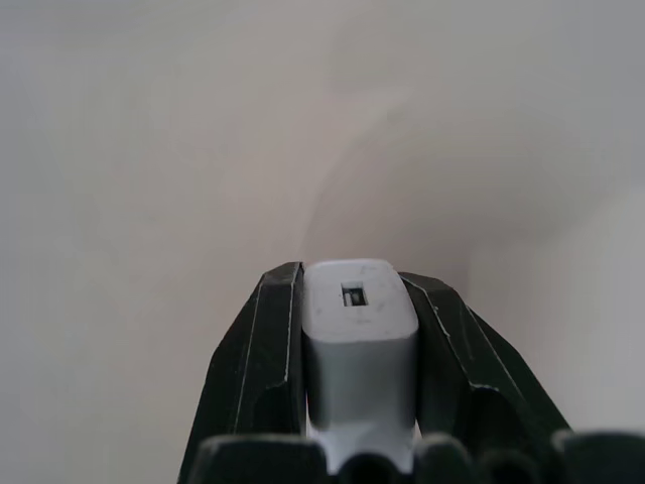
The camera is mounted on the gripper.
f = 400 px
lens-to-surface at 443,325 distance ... 6.7 cm
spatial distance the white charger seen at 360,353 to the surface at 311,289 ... 1.8 cm
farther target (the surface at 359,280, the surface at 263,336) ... the surface at 359,280
